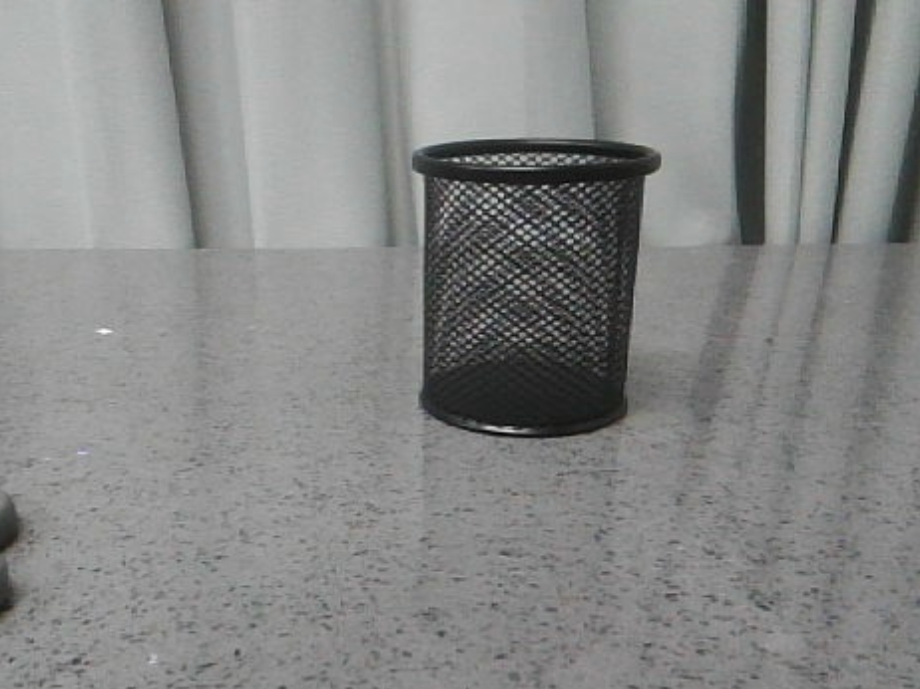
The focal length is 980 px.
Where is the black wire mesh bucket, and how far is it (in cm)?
(526, 267), 33.4 cm
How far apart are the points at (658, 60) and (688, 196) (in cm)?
9.5
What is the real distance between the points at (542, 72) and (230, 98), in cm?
21.4
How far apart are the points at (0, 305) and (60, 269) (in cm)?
5.4
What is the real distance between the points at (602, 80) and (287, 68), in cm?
22.5
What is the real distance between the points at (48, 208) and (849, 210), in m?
0.572
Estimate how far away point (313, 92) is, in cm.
63.7
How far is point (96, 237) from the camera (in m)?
0.679
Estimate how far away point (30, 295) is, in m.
0.730
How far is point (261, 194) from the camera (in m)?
0.664
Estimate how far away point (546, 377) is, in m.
0.347
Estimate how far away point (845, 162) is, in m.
0.684
